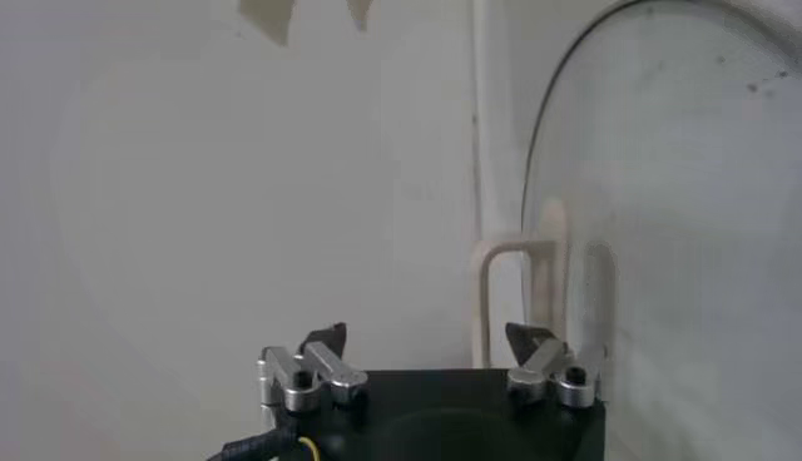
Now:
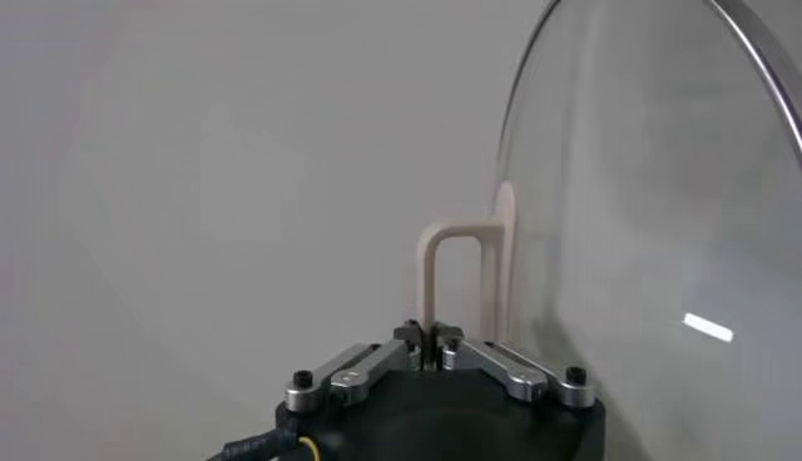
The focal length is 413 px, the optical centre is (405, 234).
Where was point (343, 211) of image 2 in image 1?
[280, 261]
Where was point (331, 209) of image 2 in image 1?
[267, 261]
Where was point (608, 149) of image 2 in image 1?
[503, 188]
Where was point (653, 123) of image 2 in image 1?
[523, 165]
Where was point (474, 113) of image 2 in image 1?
[394, 159]
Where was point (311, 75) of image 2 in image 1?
[237, 137]
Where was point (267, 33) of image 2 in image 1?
[192, 101]
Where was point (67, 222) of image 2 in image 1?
[6, 295]
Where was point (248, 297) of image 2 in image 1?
[194, 354]
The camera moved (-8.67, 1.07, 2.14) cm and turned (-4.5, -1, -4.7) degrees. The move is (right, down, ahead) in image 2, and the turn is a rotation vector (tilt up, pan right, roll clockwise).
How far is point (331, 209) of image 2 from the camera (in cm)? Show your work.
Match in image 1: (267, 261)
Lens distortion: small
Corrected for the turn = (267, 261) rotated by (4.5, 1, 4.7) degrees = (275, 217)
Parallax in x = 275 − 331 = -56 px
Pixels from centre = 275 − 405 = -130 px
Depth = (focal length × move right − pixels from centre × move ahead) / parallax = (413 × (-8.67) − (-130) × 2.14) / (-56) = (-3580.71 − (-278.2)) / (-56) = -3302.51 / (-56) = 59.0 cm
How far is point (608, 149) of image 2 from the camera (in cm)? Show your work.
Match in image 1: (503, 188)
Lens distortion: small
Corrected for the turn = (503, 188) rotated by (4.5, 1, 4.7) degrees = (517, 163)
Parallax in x = 517 − 608 = -91 px
Pixels from centre = 517 − 405 = 112 px
Depth = (focal length × move right − pixels from centre × move ahead) / parallax = (413 × (-8.67) − 112 × 2.14) / (-91) = (-3580.71 − 239.68) / (-91) = -3820.39 / (-91) = 42.0 cm
